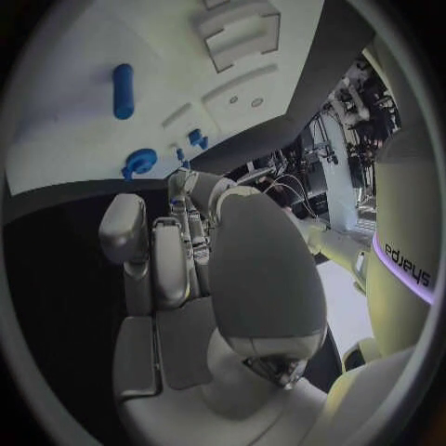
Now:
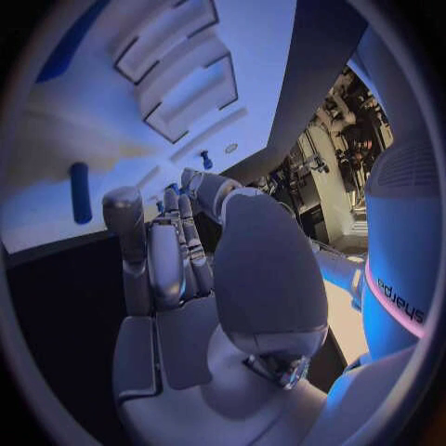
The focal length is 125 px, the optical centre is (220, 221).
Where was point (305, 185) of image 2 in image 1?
[313, 171]
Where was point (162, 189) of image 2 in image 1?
[185, 133]
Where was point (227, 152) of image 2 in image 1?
[252, 106]
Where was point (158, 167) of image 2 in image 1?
[189, 105]
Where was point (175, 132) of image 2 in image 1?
[222, 62]
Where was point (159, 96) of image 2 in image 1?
[223, 24]
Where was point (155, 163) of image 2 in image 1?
[188, 99]
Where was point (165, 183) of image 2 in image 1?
[189, 128]
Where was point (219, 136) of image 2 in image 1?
[251, 85]
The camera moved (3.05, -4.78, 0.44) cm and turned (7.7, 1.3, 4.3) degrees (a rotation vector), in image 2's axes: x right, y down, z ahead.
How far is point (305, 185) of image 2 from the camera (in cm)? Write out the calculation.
Same point in image 1: (313, 171)
Lens distortion: too large to triangulate
Depth ≈ 127.7 cm
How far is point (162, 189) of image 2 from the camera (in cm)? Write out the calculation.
Same point in image 1: (185, 133)
Lens distortion: too large to triangulate
Depth ≈ 21.4 cm
